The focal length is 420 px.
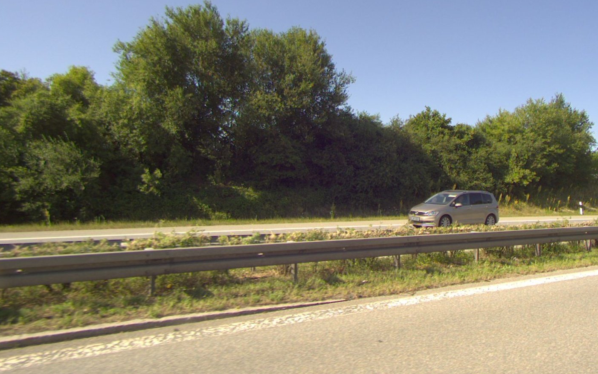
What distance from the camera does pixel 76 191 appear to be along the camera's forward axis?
1865 cm

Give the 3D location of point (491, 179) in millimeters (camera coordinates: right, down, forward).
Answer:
(15915, -582, 33492)

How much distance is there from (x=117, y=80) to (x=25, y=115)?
4.99 metres

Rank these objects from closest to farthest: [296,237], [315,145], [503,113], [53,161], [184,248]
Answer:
[184,248], [296,237], [53,161], [315,145], [503,113]

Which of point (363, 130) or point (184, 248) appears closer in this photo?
point (184, 248)

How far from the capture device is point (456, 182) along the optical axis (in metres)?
31.2

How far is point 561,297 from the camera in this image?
5396mm

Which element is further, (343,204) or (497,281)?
(343,204)

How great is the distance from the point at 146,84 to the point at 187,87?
196 centimetres

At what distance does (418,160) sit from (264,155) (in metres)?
12.4

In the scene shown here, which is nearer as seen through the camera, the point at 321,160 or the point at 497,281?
the point at 497,281

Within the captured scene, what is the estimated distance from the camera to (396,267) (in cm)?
711

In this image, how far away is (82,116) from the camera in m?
20.1

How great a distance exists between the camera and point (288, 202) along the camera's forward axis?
24.0 metres

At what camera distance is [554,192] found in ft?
123

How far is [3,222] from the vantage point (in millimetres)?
15627

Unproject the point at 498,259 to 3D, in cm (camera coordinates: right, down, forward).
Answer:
(395, 138, 802)

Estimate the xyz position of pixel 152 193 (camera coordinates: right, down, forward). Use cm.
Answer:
(-712, 32, 2132)

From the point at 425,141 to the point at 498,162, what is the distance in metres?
7.75

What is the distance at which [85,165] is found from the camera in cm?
1930

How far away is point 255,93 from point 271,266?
1672 cm

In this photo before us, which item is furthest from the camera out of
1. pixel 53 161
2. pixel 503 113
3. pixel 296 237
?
pixel 503 113

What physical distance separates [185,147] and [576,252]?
17750 mm
